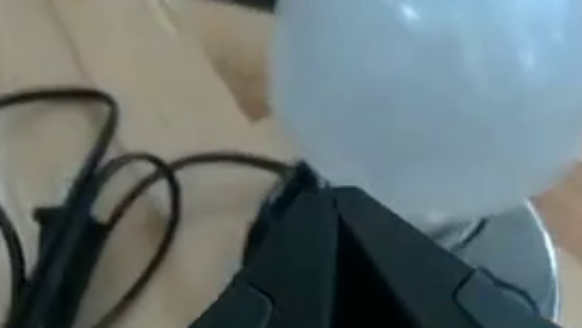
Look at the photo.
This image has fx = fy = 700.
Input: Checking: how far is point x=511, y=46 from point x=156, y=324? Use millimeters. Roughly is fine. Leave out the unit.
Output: 170
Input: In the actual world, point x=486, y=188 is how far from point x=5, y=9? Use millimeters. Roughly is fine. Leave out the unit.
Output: 271
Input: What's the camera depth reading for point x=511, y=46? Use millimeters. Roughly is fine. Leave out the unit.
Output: 103
